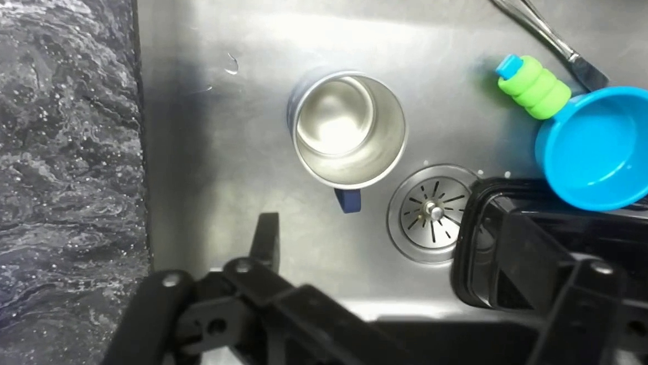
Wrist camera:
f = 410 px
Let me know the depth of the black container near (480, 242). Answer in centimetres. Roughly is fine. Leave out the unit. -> 43
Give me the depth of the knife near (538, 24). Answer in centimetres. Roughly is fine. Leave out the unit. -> 37
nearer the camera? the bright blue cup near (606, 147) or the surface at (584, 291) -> surface at (584, 291)
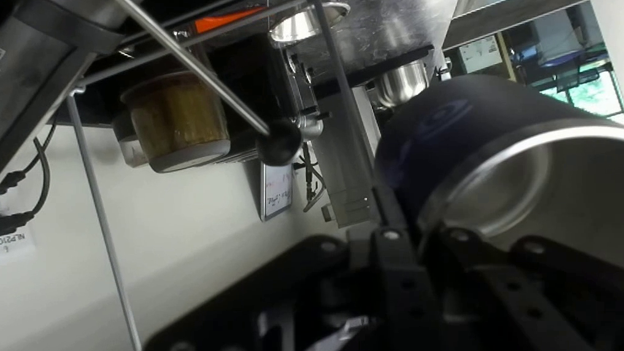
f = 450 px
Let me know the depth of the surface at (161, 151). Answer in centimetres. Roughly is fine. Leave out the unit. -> 51
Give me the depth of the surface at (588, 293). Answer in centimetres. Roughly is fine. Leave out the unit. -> 11
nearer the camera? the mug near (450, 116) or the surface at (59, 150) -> mug near (450, 116)
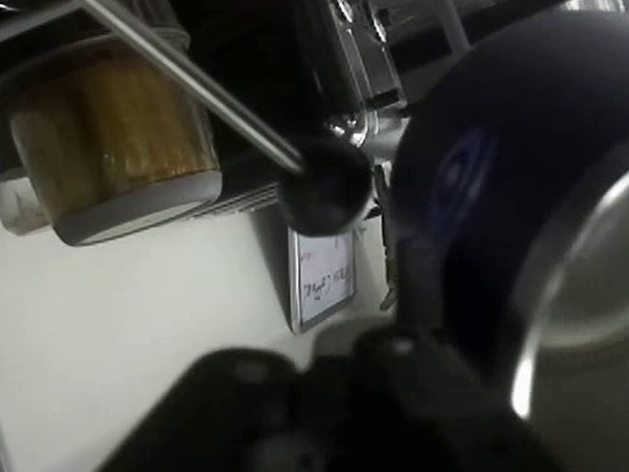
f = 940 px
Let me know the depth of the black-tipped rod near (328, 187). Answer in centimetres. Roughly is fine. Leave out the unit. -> 21
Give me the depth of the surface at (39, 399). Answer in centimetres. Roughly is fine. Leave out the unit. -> 70
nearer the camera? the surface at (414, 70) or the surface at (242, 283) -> surface at (242, 283)
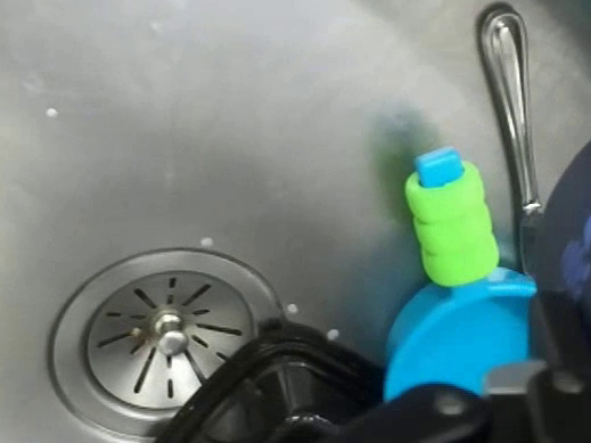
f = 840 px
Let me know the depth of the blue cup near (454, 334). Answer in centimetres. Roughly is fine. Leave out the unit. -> 43
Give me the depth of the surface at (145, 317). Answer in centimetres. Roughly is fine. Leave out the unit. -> 41
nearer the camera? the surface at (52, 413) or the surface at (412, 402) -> surface at (412, 402)
